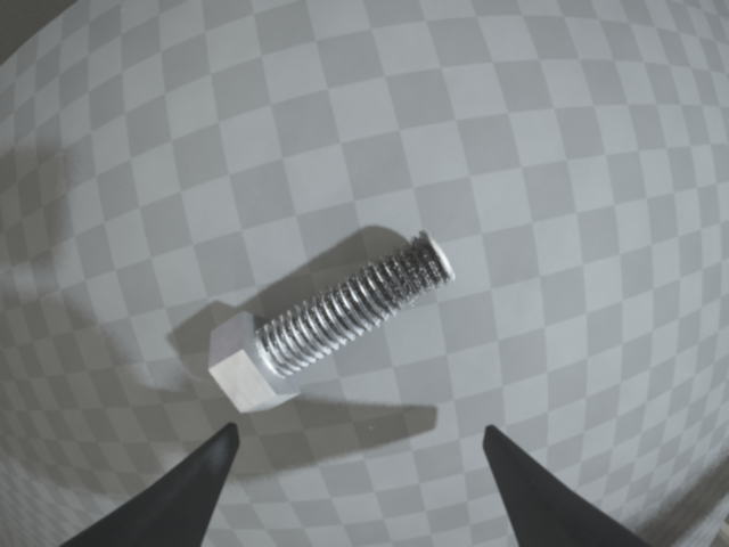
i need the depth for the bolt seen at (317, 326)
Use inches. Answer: 3.4 in.
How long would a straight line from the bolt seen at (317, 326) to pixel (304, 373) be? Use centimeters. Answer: 3.0 cm.
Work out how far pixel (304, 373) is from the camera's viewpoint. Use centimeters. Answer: 10.9 cm.
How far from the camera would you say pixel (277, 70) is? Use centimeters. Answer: 9.3 cm.
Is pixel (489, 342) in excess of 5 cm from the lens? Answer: Yes.
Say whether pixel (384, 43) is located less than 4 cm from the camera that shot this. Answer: No.
